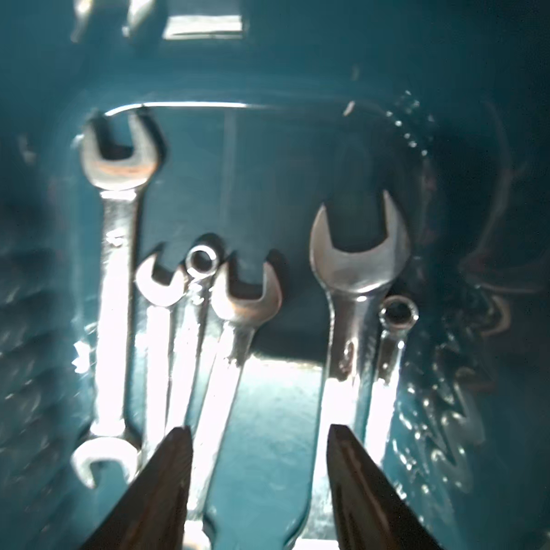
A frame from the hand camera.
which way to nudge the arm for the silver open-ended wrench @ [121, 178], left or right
From what I can see, left.

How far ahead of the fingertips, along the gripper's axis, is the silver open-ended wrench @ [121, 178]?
Approx. 54mm.

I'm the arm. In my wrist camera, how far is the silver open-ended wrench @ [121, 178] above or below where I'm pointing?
That's 65mm up, gripper frame.

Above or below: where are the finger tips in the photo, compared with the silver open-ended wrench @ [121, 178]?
The finger tips appear below the silver open-ended wrench @ [121, 178] in the photo.

